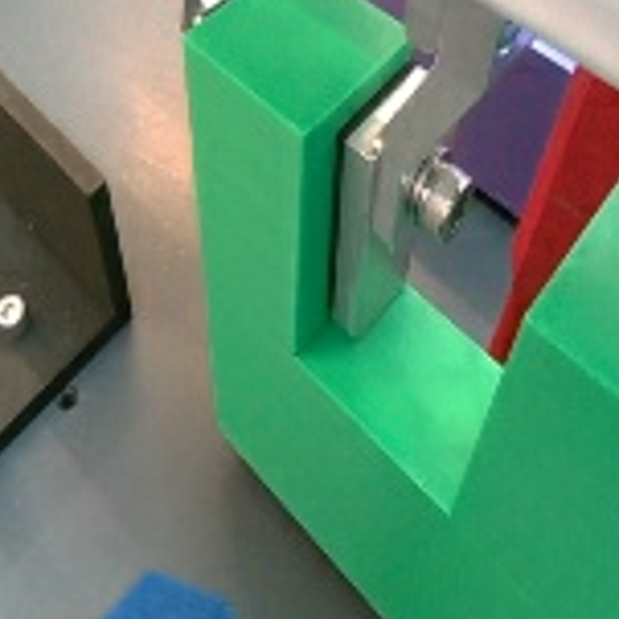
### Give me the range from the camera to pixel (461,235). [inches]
9.7 inches or so.

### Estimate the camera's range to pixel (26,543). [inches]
It's roughly 7.1 inches from the lens.

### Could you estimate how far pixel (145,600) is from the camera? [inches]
About 3.1 inches from the camera.

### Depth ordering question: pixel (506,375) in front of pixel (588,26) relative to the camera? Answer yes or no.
no

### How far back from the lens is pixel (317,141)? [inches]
It's roughly 4.5 inches from the lens.

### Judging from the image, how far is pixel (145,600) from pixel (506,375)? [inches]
It's about 2.4 inches.

